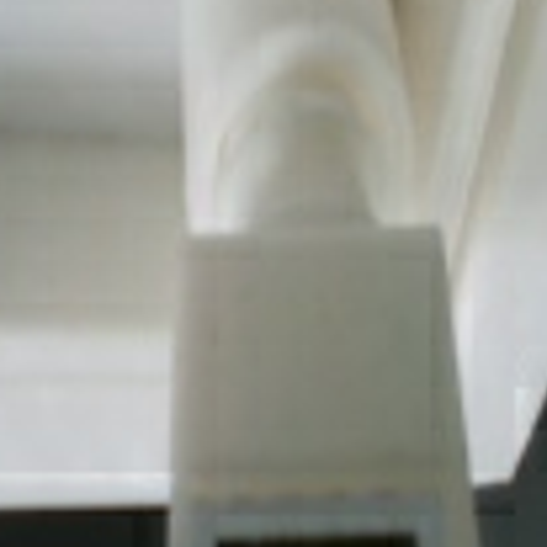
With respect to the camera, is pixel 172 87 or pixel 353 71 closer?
pixel 353 71

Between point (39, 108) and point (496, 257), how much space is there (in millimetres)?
78

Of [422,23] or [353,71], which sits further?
[422,23]

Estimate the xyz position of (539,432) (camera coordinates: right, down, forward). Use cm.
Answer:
(6.6, 2.2, 20.7)

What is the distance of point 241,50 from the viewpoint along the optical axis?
0.377ft

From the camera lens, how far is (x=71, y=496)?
0.490ft

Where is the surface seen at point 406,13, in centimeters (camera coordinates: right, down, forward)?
(2.1, -2.4, 13.7)

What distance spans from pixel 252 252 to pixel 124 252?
0.06m

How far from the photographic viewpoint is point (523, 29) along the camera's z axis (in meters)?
0.12

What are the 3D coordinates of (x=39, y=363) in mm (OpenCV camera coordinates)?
(-38, 8, 136)

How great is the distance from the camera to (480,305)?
0.14 metres

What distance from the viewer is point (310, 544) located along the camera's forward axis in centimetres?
7.6

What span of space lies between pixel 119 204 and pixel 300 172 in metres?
0.06

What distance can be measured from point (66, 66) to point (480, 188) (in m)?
0.07

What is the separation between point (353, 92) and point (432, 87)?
2.2 centimetres

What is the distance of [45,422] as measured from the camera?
0.14 metres

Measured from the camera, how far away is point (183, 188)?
0.15 m

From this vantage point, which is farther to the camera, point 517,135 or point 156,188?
point 156,188

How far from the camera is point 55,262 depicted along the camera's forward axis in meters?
0.14

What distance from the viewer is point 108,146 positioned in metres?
0.15

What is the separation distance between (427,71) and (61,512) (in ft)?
0.38
